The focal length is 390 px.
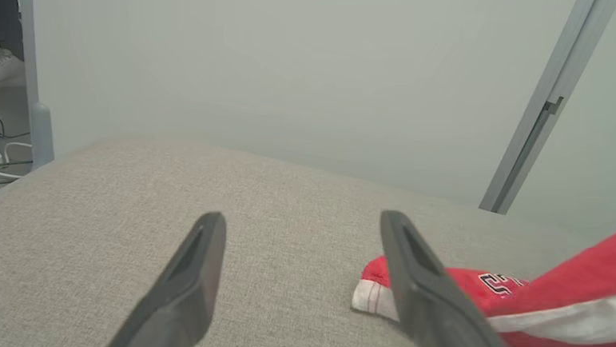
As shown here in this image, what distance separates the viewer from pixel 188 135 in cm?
79.6

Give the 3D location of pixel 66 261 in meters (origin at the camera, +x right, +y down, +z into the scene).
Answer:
(-0.166, 0.060, 0.264)

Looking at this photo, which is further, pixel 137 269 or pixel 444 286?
pixel 137 269

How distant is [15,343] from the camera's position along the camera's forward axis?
0.203m

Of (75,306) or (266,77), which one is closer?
(75,306)

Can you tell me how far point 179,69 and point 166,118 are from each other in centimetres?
10.3

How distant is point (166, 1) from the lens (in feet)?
2.293

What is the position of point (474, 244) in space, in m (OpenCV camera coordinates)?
(0.168, 0.072, 0.389)

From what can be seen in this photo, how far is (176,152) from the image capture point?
472 mm

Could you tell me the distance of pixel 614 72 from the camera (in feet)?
2.231

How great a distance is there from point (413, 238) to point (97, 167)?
1.281 ft

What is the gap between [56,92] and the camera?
79.6cm

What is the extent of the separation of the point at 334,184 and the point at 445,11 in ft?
1.310

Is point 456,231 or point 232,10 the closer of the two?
point 456,231

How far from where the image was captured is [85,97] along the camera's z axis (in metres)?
0.792

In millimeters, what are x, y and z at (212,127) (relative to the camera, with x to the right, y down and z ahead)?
(-188, -90, 784)

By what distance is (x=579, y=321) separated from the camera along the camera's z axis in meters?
0.215

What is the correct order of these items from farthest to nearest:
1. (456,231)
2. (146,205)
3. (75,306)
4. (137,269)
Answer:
(456,231) → (146,205) → (137,269) → (75,306)

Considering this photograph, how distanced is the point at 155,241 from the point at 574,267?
0.941 feet

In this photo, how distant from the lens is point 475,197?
2.563ft

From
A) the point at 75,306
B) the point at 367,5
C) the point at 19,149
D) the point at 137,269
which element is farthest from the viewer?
the point at 19,149

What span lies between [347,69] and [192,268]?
67.2cm

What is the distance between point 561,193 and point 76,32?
987 millimetres
